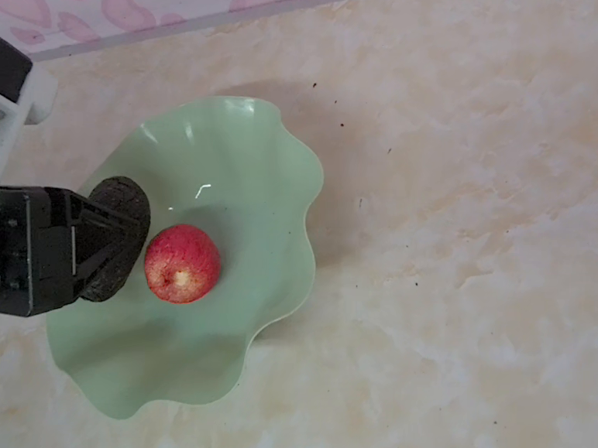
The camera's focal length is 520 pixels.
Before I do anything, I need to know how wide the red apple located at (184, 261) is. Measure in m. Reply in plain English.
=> It's about 0.053 metres across.
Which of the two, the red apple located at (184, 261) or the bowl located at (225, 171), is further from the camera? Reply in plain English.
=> The bowl is farther.
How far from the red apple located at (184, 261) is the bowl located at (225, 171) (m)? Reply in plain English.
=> I'd say 0.089 metres.
